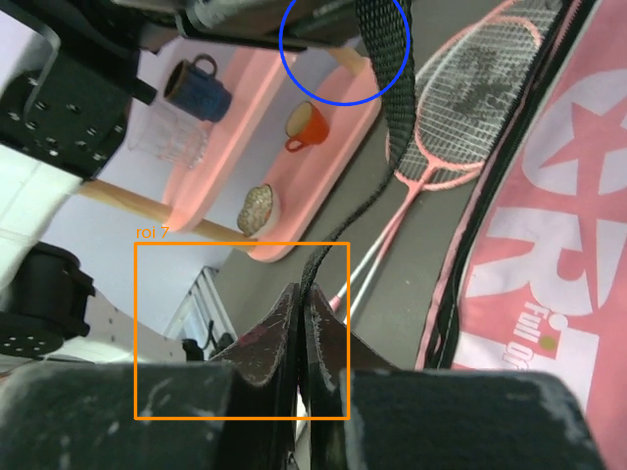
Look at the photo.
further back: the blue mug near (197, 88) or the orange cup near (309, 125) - the orange cup
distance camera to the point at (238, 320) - 72 centimeters
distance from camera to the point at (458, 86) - 50 centimeters
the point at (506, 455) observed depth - 3 centimeters
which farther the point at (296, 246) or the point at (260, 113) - the point at (296, 246)
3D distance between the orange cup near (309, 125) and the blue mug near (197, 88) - 18 centimeters
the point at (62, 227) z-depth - 70 centimeters
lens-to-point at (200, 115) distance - 55 centimeters
